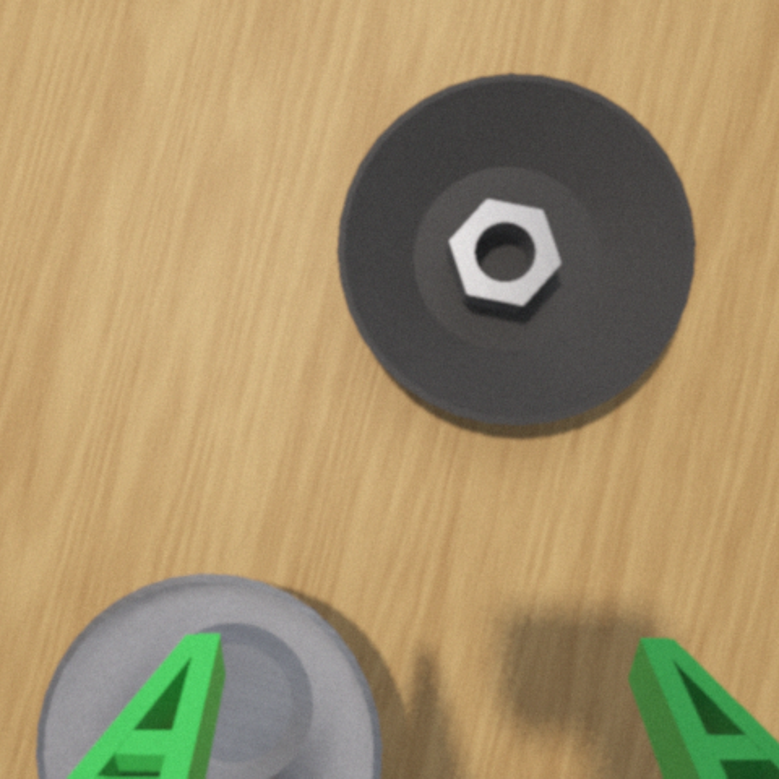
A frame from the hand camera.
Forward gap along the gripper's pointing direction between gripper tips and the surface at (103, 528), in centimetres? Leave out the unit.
16.0
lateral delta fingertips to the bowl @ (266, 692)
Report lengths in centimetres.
left 5.0
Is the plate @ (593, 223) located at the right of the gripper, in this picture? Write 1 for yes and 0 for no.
1
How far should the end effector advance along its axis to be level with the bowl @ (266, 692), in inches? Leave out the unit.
4.7
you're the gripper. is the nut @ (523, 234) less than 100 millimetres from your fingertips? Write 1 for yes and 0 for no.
0
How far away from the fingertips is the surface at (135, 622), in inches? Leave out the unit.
8.0
